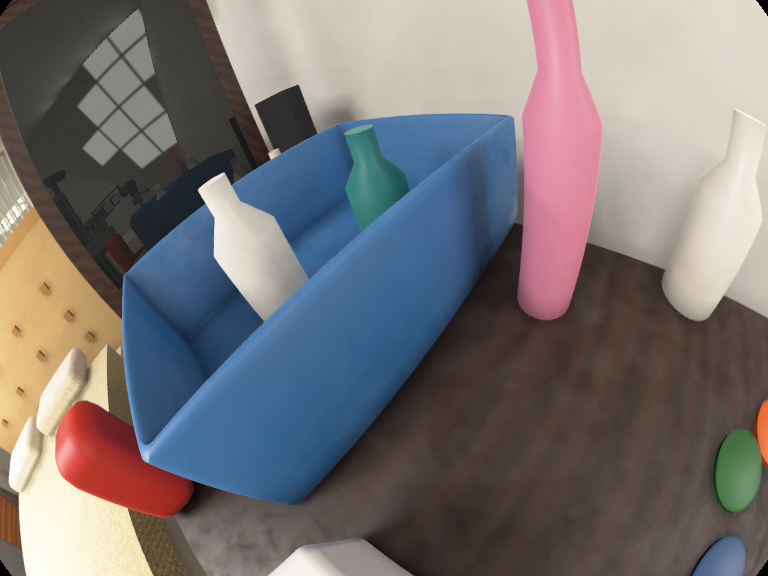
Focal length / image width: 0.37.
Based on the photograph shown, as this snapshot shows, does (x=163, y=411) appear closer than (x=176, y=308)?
Yes

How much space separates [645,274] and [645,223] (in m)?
0.253

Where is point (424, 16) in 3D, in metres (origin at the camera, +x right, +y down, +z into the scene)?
(0.087, -0.582, 0.405)

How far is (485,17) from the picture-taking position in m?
0.343

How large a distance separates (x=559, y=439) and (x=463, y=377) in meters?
0.121

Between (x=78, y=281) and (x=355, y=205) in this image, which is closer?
(x=355, y=205)

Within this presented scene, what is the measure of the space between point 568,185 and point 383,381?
0.768 ft

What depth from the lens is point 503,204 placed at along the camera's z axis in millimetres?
361

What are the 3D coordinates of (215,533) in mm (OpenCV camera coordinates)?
(-192, 280, 195)

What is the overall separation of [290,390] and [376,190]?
237 mm

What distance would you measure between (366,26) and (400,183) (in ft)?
1.812

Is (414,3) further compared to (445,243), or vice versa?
(414,3)

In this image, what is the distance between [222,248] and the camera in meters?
0.282

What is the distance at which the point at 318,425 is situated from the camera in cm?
20.1

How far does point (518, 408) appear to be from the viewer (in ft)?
0.781

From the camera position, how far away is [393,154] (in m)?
0.509

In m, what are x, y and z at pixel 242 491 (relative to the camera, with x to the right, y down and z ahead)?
(-0.106, 0.152, 0.155)

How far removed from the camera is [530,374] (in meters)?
0.258

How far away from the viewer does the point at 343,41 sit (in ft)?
1.826

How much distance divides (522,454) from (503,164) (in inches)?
13.22

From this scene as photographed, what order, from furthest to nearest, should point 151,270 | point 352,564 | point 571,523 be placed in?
point 151,270 > point 571,523 > point 352,564

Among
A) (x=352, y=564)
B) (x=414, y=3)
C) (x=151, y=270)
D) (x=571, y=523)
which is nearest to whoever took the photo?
(x=352, y=564)

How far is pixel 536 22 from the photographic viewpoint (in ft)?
0.379
